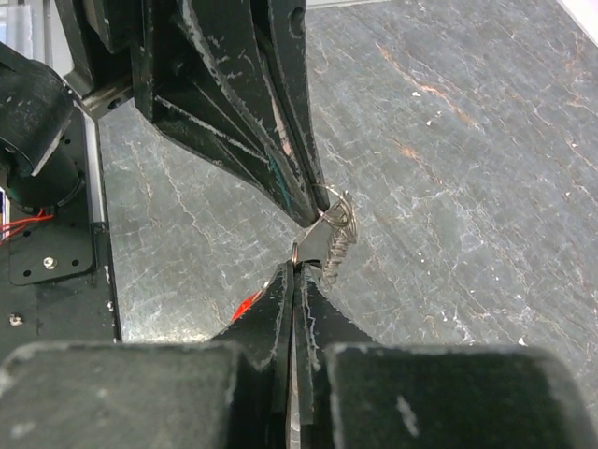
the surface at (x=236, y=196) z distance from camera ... 41.9 centimetres.
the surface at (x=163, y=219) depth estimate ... 39.9 centimetres.
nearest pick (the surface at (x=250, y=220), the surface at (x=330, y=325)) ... The surface at (x=330, y=325).
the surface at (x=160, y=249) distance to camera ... 38.5 centimetres.
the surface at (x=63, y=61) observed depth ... 47.9 centimetres.
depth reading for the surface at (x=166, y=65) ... 13.5 centimetres.
